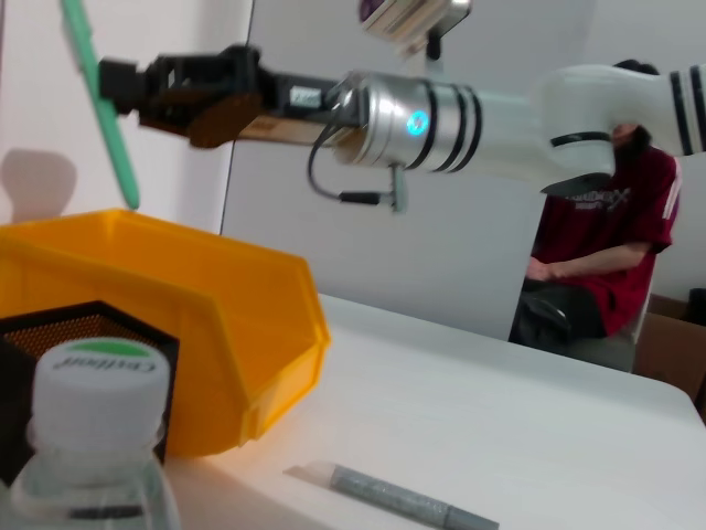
please estimate depth for the spot at [626, 215]

approximately 2011 millimetres

How far into the scene is the spot at [535, 21], counting from the camera?

approximately 747 millimetres

Distance of the spot at [59, 134] from the lens?

approximately 549 millimetres

Any idea how far the spot at [36, 29] is from the spot at [535, 21]?

approximately 511 millimetres

From the camera, how far is the spot at [455, 414]?

approximately 595 millimetres

